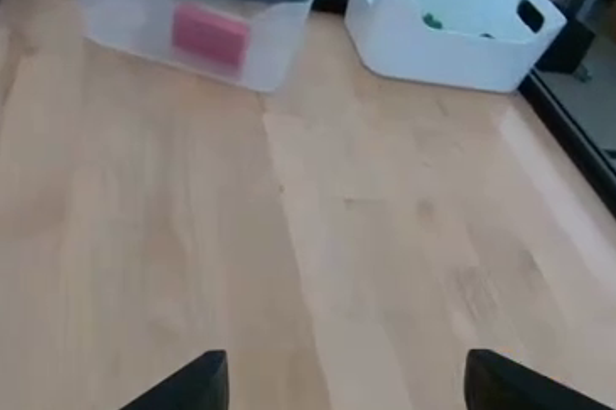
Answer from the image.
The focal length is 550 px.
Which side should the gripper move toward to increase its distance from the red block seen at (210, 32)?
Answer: right
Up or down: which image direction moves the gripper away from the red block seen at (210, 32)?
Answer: down
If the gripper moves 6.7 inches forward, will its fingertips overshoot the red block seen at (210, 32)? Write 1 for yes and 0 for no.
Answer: 0
